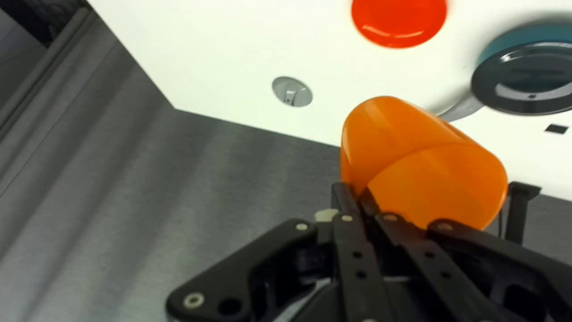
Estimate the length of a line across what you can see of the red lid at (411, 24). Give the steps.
Actual size ≈ 9.1 cm
Edge pixels: (354, 24), (443, 24)
Apparent size = 443 - 354 = 89 px
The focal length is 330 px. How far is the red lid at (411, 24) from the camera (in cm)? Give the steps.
Distance from the camera = focal length * actual size / apparent size = 330 * 9.1 / 89 = 33.7 cm
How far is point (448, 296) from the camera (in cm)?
7.9
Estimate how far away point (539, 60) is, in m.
0.31
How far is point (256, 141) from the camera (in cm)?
120.1
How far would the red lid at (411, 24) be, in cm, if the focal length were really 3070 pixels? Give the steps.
Distance from the camera = focal length * actual size / apparent size = 3070 * 9.1 / 89 = 313.9 cm
